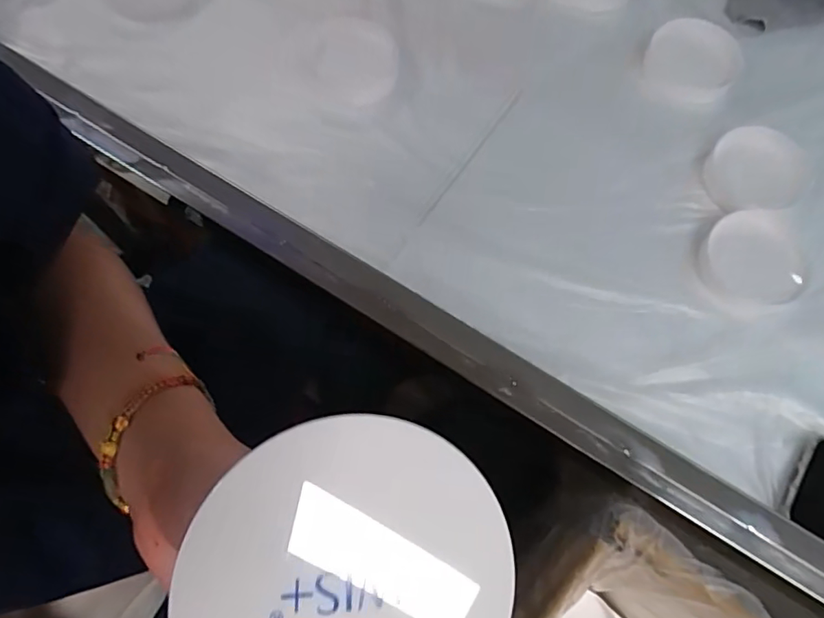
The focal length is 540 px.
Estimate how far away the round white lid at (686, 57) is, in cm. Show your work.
Endpoints: (642, 62), (742, 62)
Physical span ≈ 8.6 cm
Span in the image = 742 − 642 = 100 px
Distance = focal length × physical span / span in the image = 540 × 8.6 / 100 = 46.4 cm
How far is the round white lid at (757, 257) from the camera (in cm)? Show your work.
Endpoints: (696, 257), (802, 257)
Physical span ≈ 7.8 cm
Span in the image = 802 − 696 = 106 px
Distance = focal length × physical span / span in the image = 540 × 7.8 / 106 = 39.7 cm
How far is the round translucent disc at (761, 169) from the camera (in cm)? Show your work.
Endpoints: (702, 169), (808, 169)
Physical span ≈ 8.3 cm
Span in the image = 808 − 702 = 106 px
Distance = focal length × physical span / span in the image = 540 × 8.3 / 106 = 42.3 cm
